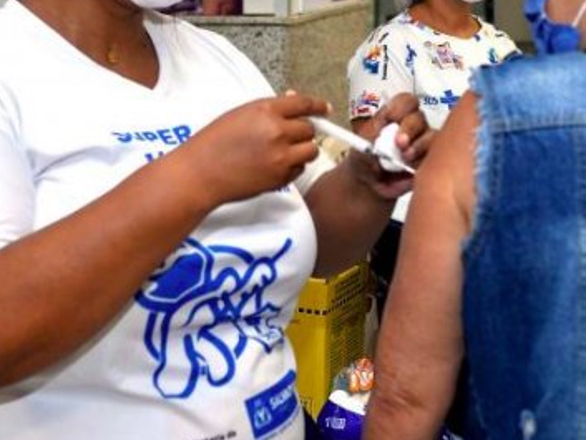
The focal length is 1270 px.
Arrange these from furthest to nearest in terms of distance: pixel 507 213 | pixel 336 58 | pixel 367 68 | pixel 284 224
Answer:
1. pixel 336 58
2. pixel 367 68
3. pixel 284 224
4. pixel 507 213

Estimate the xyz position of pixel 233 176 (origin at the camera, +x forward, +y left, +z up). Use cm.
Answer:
(131, 6, 4)

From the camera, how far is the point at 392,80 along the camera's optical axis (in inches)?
147

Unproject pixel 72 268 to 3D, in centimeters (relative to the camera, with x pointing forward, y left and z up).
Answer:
(126, 22, -5)

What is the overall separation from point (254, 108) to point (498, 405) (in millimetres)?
406

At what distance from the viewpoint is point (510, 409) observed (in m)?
1.33

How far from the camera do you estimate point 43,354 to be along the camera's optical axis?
1.30 m

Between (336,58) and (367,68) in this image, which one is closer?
(367,68)

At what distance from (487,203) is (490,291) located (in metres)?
0.09

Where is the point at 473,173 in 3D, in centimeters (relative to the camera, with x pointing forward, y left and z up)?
(128, -18, 5)

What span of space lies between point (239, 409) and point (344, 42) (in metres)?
3.43

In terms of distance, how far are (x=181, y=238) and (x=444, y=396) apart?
0.35m

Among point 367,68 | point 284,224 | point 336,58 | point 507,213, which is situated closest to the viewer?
point 507,213

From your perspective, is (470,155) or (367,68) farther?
(367,68)

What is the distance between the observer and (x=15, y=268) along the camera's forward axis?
126 cm

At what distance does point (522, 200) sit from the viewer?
1.25 metres

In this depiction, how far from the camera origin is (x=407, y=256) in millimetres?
1343

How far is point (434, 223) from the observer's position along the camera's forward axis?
1.31 metres

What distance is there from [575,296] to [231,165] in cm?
37

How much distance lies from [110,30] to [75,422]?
1.57ft

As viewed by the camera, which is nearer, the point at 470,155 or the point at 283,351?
the point at 470,155

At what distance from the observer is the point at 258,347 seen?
4.96 feet

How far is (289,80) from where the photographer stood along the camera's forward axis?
4332mm
